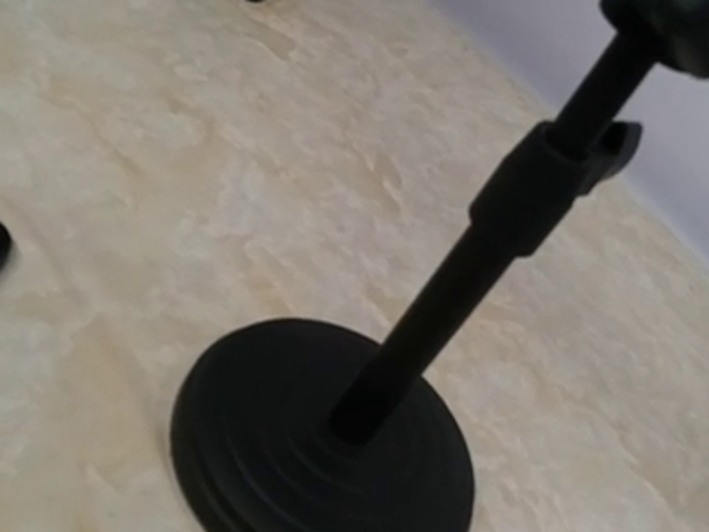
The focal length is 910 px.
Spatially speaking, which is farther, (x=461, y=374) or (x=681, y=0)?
(x=461, y=374)

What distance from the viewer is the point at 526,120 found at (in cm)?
59.8

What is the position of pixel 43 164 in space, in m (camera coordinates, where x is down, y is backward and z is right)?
(-0.042, -0.358, -0.127)

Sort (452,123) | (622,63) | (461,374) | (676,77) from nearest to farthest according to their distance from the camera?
(622,63) < (461,374) < (452,123) < (676,77)

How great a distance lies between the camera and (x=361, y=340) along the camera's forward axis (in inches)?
13.60

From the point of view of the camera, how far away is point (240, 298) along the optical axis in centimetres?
35.6

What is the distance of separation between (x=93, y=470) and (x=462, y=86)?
15.63 inches

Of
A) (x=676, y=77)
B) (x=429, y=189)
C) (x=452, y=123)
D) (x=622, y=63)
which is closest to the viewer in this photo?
(x=622, y=63)

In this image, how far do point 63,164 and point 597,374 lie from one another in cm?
26.6

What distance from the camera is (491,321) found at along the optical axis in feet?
1.380

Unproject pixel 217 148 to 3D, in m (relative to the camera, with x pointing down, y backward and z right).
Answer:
(-0.055, -0.419, -0.064)

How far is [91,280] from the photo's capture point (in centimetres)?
32.6

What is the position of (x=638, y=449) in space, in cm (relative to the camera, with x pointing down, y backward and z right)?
(8.5, -40.6, 13.2)

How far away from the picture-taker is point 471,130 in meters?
0.547

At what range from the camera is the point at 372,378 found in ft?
0.924

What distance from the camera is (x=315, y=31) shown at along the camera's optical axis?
0.549 m

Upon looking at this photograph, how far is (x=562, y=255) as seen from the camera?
0.493 m

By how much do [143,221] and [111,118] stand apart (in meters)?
0.066

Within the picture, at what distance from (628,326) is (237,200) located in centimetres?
22.2

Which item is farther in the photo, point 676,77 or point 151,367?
point 676,77

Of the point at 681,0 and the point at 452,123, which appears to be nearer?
the point at 681,0

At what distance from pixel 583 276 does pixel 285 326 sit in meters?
0.217

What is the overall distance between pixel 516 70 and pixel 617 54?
48.2 centimetres
